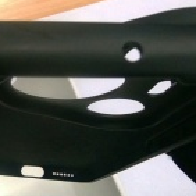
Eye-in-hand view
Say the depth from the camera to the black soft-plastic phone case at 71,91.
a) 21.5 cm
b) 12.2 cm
a) 21.5 cm
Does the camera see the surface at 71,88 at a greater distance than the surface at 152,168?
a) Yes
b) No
b) No
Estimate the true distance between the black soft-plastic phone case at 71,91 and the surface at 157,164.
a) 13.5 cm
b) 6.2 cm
a) 13.5 cm
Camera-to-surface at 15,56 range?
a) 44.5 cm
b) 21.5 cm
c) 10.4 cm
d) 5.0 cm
d) 5.0 cm
